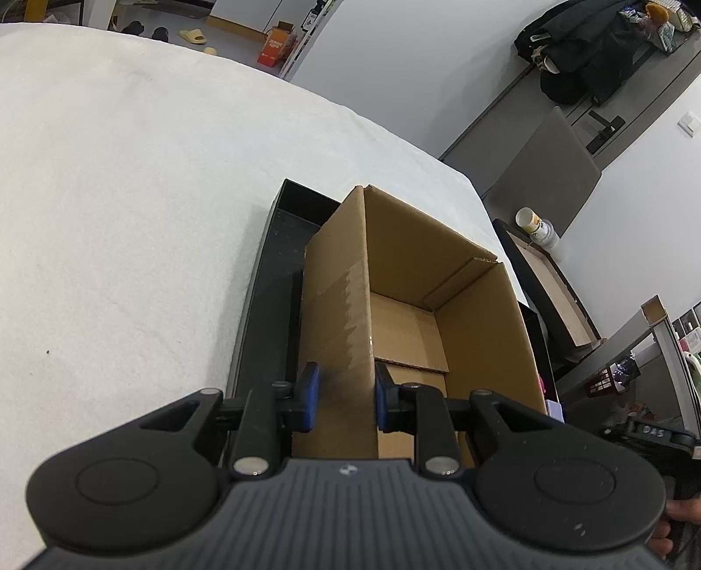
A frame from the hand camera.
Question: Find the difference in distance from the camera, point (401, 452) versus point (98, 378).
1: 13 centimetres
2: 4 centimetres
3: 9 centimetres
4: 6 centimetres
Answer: 4

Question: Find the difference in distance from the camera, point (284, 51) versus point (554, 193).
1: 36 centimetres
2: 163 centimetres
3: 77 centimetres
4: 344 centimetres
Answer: 3

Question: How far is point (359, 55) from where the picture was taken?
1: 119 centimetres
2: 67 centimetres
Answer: 1

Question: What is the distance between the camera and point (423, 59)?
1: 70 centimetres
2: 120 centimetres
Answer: 2

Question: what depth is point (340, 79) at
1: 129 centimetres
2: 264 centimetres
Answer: 1

